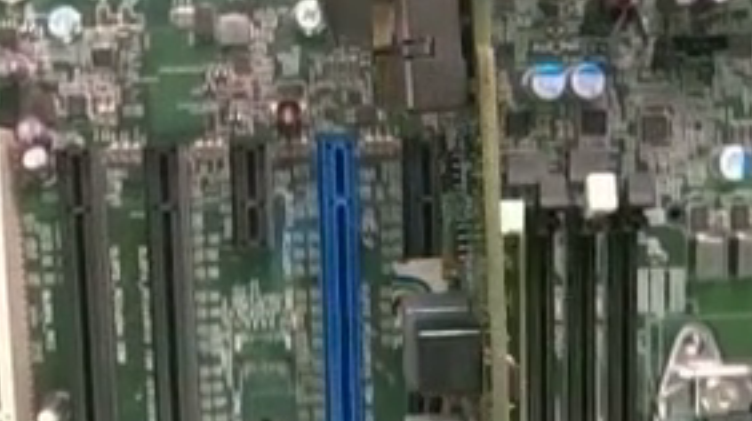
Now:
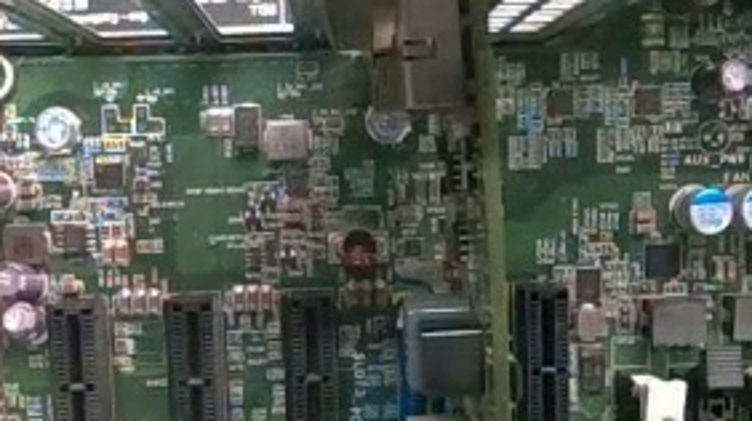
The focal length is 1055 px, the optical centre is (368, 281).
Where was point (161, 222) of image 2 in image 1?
[141, 93]
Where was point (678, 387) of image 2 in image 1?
[519, 206]
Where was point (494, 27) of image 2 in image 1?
out of view
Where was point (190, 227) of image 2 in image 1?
[163, 97]
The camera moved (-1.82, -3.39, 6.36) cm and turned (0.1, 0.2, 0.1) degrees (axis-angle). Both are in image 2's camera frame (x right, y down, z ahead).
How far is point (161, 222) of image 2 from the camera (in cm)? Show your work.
In image 1: (141, 93)
Lens distortion: small
Corrected for the turn = (141, 93) rotated by (-0.1, -0.2, -0.1) degrees = (137, 95)
Parallax in y = 95 − 222 = -127 px
Pixels from centre = 95 − 281 = -186 px
Depth = (focal length × move down − pixels from centre × move ahead) ÷ parallax = (1055 × (-3.39) − (-186) × 6.36) ÷ (-127) = (-3576.45 − (-1182.96)) ÷ (-127) = -2393.49 ÷ (-127) = 18.8 cm
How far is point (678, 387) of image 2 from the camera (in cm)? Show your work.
In image 1: (519, 206)
Lens distortion: small
Corrected for the turn = (519, 206) rotated by (-0.1, -0.2, -0.1) degrees = (515, 208)
Parallax in y = 208 − 387 = -179 px
Pixels from centre = 208 − 281 = -73 px
Depth = (focal length × move down − pixels from centre × move ahead) ÷ parallax = (1055 × (-3.39) − (-73) × 6.36) ÷ (-179) = (-3576.45 − (-464.28)) ÷ (-179) = -3112.17 ÷ (-179) = 17.4 cm
